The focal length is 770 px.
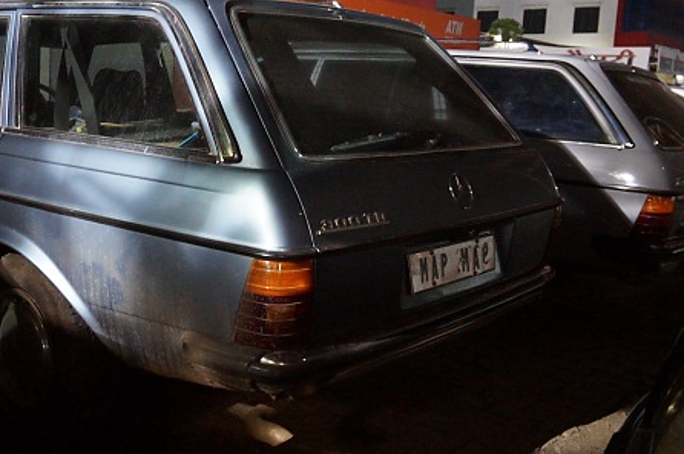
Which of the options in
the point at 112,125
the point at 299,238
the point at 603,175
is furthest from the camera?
the point at 603,175

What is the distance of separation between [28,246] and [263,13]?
129cm

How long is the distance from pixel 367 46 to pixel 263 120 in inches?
42.7

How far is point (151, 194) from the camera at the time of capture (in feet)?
8.44

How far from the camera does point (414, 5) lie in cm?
2758

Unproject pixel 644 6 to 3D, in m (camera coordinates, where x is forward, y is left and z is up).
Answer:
(42.43, -15.65, 11.50)

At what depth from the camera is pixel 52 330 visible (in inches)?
115

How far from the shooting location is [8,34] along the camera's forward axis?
10.6 feet

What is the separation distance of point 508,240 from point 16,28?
2276 mm

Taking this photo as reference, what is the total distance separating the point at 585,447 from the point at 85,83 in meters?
2.68

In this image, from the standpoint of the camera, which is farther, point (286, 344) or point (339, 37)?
point (339, 37)

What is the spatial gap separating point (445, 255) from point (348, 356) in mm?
626

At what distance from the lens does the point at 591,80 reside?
544 centimetres

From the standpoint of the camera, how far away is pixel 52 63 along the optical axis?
10.3 ft

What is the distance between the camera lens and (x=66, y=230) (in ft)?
9.11

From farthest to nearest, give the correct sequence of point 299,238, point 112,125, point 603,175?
point 603,175 > point 112,125 > point 299,238

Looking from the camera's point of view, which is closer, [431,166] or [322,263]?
[322,263]

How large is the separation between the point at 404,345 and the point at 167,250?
0.88m

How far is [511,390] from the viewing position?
413 cm

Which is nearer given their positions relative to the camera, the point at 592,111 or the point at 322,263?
the point at 322,263

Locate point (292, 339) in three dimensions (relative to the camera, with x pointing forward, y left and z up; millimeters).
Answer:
(2408, 157, -350)

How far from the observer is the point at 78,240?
274 centimetres

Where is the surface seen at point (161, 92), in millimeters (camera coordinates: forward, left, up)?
(2892, 687, 513)
